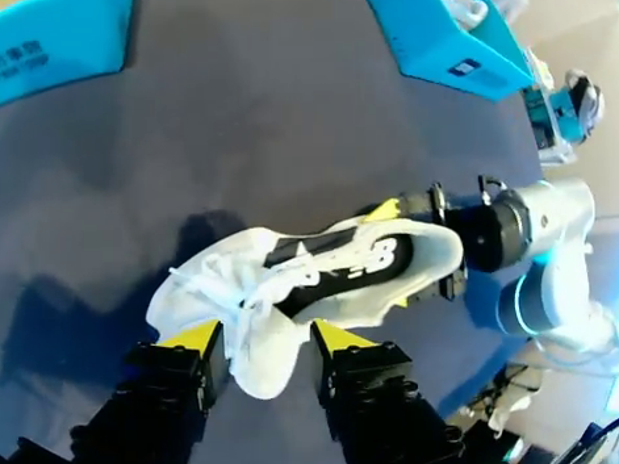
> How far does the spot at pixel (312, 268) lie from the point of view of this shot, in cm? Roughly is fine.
~21 cm
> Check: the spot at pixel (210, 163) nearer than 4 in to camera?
Nope
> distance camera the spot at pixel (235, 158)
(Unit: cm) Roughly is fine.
~28 cm
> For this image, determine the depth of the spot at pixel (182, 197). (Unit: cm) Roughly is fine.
~25 cm
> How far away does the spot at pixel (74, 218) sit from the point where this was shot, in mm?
~205 mm
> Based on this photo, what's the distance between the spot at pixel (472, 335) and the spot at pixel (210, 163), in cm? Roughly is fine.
~52 cm
